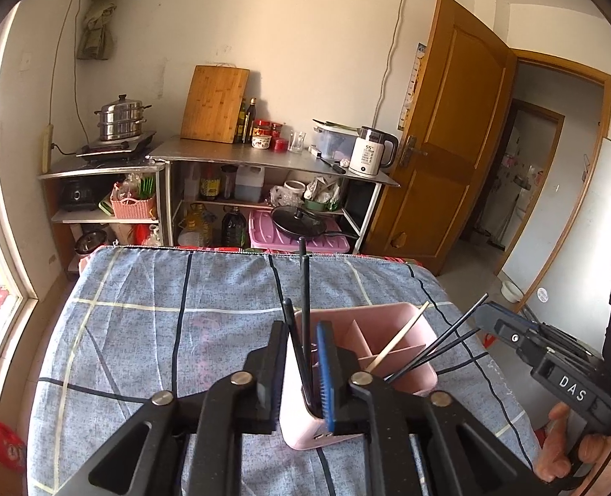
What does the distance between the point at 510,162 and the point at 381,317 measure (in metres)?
3.760

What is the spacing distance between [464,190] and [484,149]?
13.32 inches

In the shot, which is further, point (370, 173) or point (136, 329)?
point (370, 173)

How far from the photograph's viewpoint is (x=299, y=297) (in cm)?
44.1

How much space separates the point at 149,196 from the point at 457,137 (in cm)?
169.9

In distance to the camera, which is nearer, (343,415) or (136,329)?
(343,415)

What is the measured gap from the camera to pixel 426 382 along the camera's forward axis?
8.89 inches

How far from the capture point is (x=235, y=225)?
1.534 m

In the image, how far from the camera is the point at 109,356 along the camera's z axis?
0.821ft

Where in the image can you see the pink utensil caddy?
(399, 349)

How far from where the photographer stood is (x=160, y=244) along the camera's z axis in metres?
1.193

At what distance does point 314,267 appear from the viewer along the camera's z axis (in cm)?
51.4

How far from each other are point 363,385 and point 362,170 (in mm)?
1218

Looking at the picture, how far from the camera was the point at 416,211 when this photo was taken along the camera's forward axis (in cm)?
151.6

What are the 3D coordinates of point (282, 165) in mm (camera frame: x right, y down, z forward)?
(-99, -363, 1094)

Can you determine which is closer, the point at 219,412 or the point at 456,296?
the point at 219,412

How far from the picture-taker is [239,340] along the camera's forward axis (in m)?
0.337

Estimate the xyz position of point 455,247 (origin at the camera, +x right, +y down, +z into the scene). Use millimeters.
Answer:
(1723, -21, 2629)
